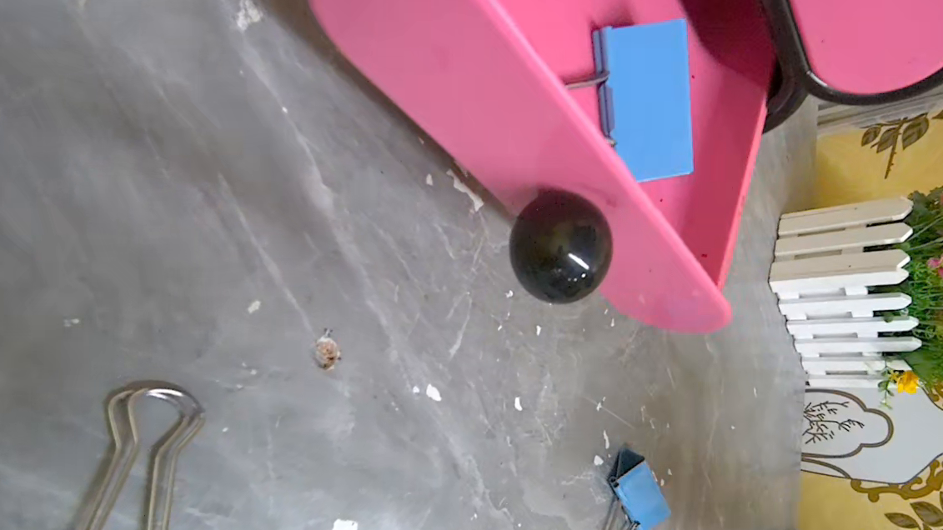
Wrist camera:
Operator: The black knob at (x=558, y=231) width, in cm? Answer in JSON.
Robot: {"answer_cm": 2.9}
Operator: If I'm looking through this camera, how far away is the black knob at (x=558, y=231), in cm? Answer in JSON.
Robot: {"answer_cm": 15.2}
